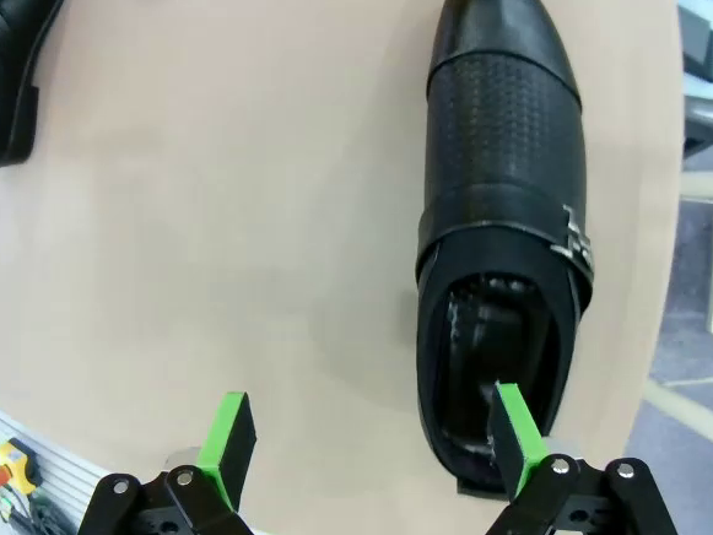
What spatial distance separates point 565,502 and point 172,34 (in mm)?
353

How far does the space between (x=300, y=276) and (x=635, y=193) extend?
215 millimetres

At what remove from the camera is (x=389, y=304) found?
275mm

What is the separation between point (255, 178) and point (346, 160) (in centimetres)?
6.2

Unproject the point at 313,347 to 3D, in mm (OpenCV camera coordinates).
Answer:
(-28, 53, 292)

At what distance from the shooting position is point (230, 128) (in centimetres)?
28.2

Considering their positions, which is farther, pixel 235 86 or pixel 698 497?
pixel 698 497

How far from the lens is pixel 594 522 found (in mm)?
92

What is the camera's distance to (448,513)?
28.8 cm

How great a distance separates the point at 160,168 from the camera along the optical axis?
0.985ft

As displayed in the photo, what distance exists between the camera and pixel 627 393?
24.5 centimetres

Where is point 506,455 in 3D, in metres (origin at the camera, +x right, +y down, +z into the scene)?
(0.045, 0.057, 0.122)

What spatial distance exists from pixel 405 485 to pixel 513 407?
0.654 feet

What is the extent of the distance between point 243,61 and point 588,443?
0.34 m

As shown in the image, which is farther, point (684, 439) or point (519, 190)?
point (684, 439)

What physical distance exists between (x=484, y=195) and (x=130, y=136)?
27.0cm

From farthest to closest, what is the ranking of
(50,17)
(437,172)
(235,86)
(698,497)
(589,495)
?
(698,497), (50,17), (235,86), (437,172), (589,495)

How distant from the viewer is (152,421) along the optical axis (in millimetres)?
342

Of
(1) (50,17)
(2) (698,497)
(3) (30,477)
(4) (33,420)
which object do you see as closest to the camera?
(1) (50,17)

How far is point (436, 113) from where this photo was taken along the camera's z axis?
8.13 inches

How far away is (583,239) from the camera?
17.3 centimetres

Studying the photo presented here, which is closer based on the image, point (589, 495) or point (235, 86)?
point (589, 495)

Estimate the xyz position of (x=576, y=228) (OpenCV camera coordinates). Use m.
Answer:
(0.092, -0.016, 0.172)
